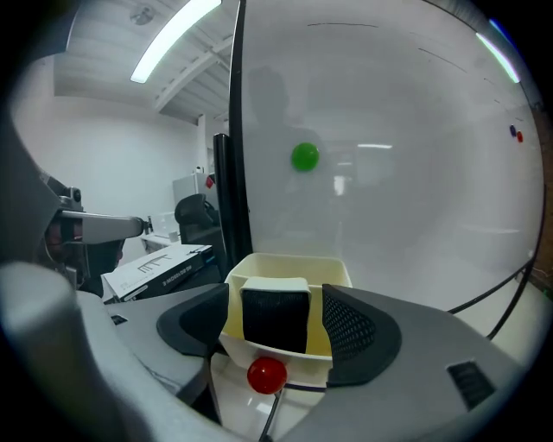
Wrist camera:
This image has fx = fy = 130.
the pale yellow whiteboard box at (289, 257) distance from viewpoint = 16.1 centimeters.
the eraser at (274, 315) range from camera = 9.1 centimeters.
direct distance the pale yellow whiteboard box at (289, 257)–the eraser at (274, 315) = 7.8 centimeters.
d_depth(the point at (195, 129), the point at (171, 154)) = 35.6 centimeters.
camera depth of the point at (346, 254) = 14.6 centimeters.
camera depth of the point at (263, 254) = 17.0 centimeters.
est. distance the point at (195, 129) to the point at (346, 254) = 334.7 centimeters.
